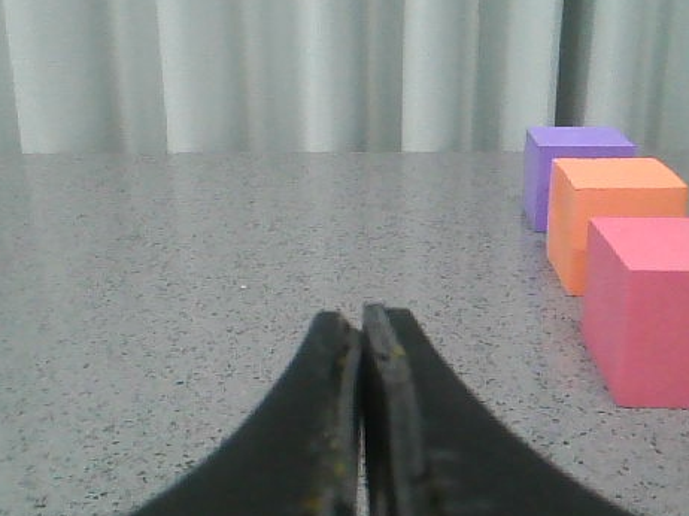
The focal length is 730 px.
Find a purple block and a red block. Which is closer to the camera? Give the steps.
Purple block: pixel (548, 142), depth ≈ 48.1 cm
Red block: pixel (683, 303), depth ≈ 27.9 cm
Comparison: 27.9 < 48.1
Closer: red block
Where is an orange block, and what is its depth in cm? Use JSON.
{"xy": [588, 187], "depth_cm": 37.6}
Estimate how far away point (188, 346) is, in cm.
34.3
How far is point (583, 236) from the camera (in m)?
0.383
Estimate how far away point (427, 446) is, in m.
0.073
